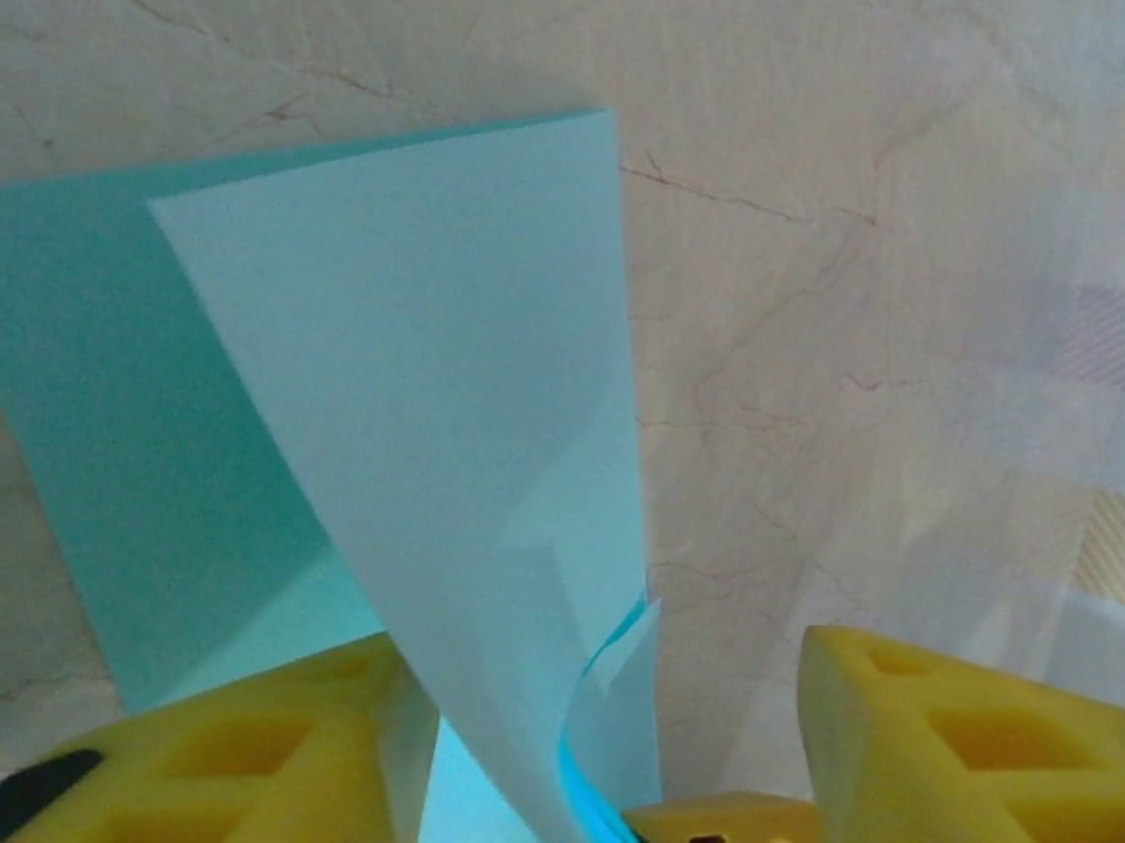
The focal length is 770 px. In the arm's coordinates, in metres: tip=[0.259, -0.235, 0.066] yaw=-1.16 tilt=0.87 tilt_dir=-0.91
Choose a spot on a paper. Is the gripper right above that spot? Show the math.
Paper: at (416, 303)
Spot straight below the gripper: (433, 570)
Error right in the picture ≈ 0.004 m
Error up in the picture ≈ 0.041 m
Picture right, in the arm's axes = (cos(yaw), sin(yaw)) = (cos(-1.16), sin(-1.16)) = (0.399, -0.917)
Picture up, in the arm's axes = (-sin(yaw), cos(yaw)) = (0.917, 0.399)
Move = error right × picture right + error up × picture up = 0.004 × (0.399, -0.917) + 0.041 × (0.917, 0.399) = (0.039, 0.013) m
New position = tip + move = (0.259, -0.235) + (0.039, 0.013) = (0.298, -0.222) m
Length of the move = √(0.039² + 0.013²) = 0.041 m
Lined up (within 0.02 m)? 0.041 ≥ 0.02, so no
